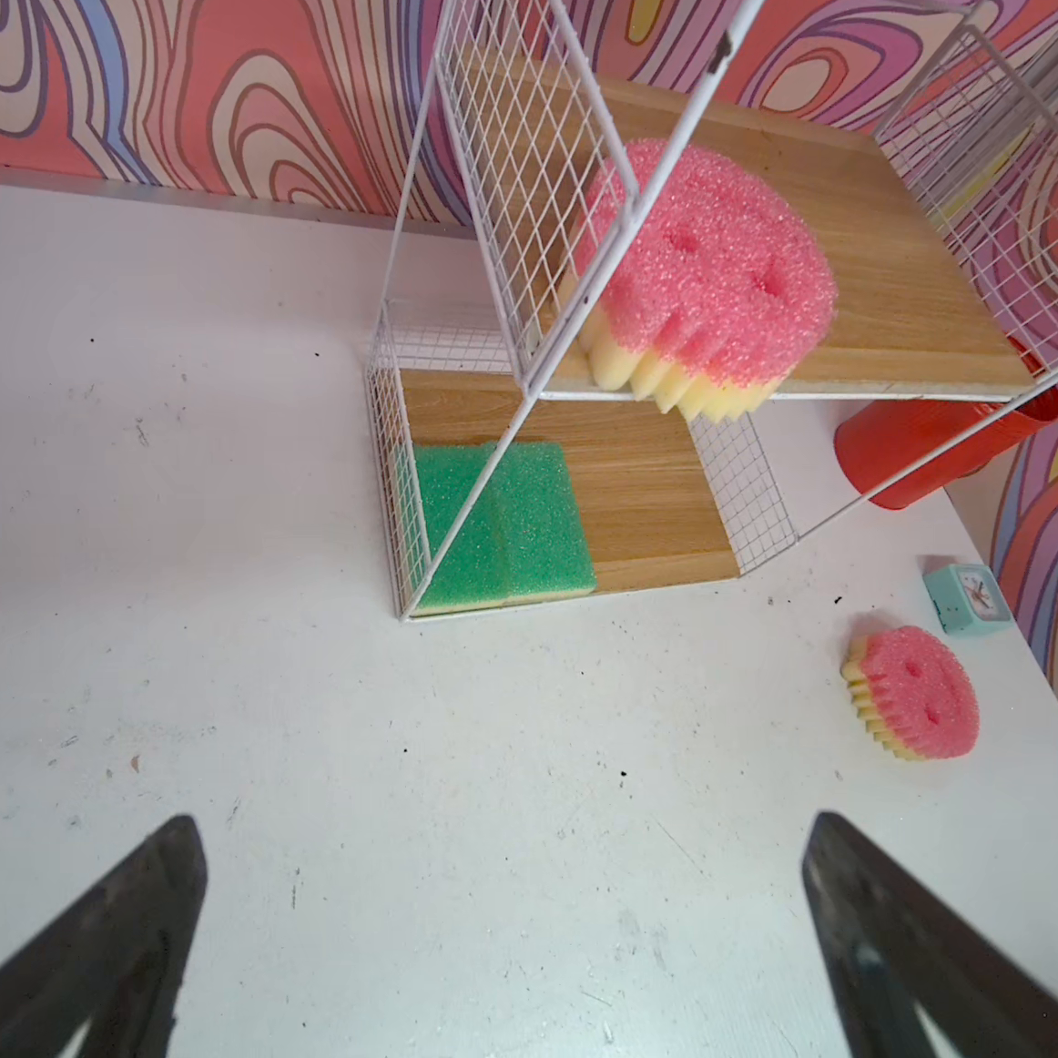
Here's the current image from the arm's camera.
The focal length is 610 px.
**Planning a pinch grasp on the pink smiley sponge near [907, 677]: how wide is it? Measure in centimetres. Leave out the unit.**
9.9

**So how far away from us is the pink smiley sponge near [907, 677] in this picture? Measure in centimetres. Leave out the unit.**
49.6

